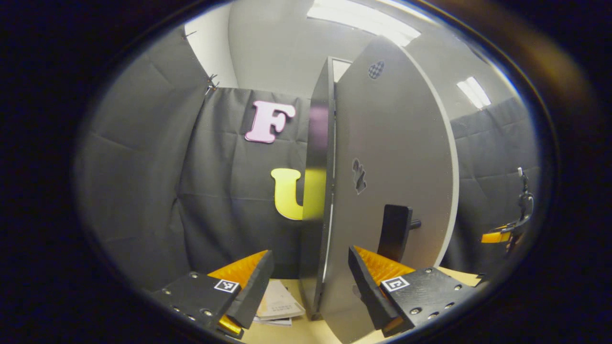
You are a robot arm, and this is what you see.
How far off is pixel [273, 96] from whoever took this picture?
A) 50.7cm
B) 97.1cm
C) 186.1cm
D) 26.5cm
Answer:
B)
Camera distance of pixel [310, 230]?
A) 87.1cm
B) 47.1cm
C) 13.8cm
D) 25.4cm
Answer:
B)
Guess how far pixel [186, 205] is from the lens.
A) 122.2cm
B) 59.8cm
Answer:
B)
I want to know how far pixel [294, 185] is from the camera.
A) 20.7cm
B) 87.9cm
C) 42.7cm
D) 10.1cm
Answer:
B)
